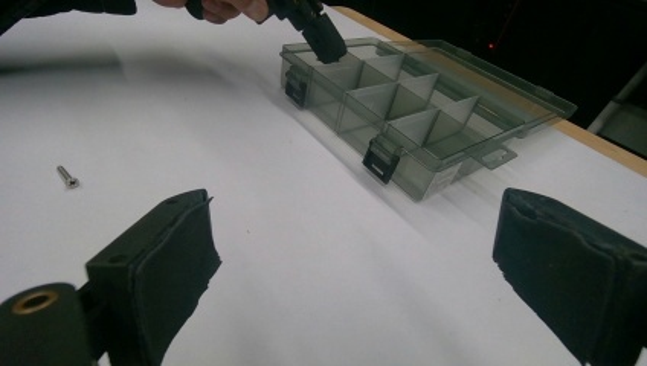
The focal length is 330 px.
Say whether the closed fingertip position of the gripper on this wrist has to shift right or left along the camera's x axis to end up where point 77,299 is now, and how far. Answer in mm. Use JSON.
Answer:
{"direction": "left", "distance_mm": 52}

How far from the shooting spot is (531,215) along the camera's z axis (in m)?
0.077

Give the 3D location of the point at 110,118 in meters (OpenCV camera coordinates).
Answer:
(-0.168, -0.052, 0.261)

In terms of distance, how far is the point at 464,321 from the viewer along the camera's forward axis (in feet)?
0.601

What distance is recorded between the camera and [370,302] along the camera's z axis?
182mm

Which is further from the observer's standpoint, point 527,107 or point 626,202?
point 527,107

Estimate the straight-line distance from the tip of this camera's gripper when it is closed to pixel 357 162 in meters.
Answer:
0.163

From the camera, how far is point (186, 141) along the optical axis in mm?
257

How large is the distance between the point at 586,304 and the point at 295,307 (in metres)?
0.134

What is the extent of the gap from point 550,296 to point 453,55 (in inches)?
18.23

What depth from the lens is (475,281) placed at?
20.4 centimetres

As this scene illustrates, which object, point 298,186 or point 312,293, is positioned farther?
point 298,186

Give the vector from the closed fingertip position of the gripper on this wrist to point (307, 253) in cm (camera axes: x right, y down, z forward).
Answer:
(-1.8, 3.6, 8.7)

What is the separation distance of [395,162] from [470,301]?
0.334ft

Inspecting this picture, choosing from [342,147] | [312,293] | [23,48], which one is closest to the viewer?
[312,293]

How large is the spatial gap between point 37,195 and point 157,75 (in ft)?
0.557

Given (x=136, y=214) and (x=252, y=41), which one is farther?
(x=252, y=41)

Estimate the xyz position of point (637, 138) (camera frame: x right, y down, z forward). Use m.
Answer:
(1.265, -0.182, 1.328)

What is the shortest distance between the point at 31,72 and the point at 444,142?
1.193 ft

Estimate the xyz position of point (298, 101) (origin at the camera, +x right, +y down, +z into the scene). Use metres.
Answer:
(-0.023, -0.077, 0.312)

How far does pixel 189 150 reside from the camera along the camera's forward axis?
25.0 centimetres

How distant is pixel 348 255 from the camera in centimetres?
20.3

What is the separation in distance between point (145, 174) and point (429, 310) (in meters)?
0.199

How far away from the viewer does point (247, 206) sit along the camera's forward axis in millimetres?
218

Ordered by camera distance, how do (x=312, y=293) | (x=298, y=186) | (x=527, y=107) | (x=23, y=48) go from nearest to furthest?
(x=312, y=293)
(x=298, y=186)
(x=23, y=48)
(x=527, y=107)

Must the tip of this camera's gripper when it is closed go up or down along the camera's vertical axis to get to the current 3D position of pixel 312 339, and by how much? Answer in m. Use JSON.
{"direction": "down", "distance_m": 0.070}

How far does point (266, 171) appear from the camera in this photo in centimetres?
24.6
